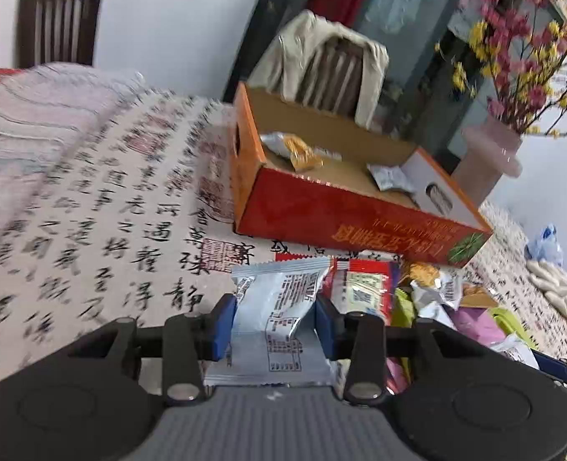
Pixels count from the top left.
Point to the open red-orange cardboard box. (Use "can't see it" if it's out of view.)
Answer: column 347, row 215
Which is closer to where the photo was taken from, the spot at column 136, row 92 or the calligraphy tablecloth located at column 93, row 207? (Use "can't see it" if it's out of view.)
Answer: The calligraphy tablecloth located at column 93, row 207 is closer.
